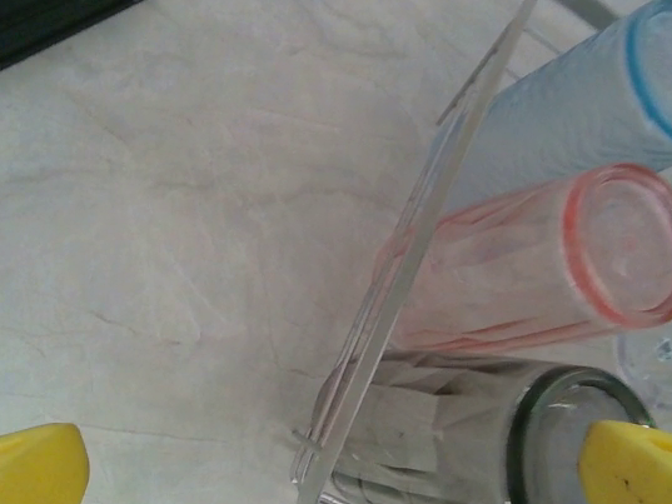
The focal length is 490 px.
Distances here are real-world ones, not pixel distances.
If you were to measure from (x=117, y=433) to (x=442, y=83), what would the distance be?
12.33 inches

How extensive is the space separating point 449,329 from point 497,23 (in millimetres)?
284

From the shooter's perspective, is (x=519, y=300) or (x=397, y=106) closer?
(x=519, y=300)

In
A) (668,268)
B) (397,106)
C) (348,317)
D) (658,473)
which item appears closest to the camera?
(658,473)

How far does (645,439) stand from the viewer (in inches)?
3.16

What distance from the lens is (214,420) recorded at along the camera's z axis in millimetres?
263

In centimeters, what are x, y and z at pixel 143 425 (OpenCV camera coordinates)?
(-10.0, 9.0, 25.0)

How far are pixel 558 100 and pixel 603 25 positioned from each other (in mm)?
94

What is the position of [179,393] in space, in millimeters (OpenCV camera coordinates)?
(-84, 76, 260)

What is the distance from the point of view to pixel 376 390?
8.51 inches

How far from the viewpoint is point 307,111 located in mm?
322

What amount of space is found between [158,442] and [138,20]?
243 millimetres

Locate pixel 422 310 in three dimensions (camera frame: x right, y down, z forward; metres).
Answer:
(0.044, 0.030, 0.249)

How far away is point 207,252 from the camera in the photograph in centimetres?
28.0

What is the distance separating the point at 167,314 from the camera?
26.6 centimetres

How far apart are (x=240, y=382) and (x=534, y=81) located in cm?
21.8

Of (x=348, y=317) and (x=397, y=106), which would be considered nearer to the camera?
(x=348, y=317)

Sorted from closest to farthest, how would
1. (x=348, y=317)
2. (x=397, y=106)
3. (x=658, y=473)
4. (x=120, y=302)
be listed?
1. (x=658, y=473)
2. (x=120, y=302)
3. (x=348, y=317)
4. (x=397, y=106)

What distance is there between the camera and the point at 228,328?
27.6 centimetres

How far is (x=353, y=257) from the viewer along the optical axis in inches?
12.30

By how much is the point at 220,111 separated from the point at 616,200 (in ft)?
0.727

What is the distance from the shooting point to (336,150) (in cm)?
32.4

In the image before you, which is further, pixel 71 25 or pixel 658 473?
pixel 71 25
